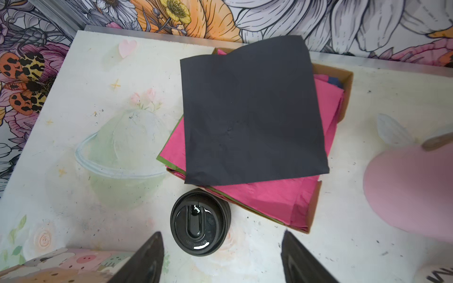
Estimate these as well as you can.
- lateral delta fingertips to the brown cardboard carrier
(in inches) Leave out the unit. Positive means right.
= +6.6
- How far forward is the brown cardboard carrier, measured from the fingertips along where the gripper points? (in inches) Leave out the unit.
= 6.9
